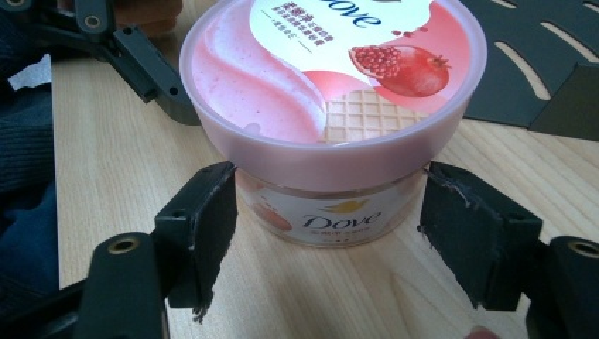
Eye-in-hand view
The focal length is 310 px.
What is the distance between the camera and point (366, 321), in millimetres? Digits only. 114
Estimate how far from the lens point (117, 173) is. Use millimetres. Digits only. 163
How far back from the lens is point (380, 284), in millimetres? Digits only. 121
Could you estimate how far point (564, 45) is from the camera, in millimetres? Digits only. 189
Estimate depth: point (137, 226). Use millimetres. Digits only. 144
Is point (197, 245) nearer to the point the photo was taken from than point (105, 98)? Yes
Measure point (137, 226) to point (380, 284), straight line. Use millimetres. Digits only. 112
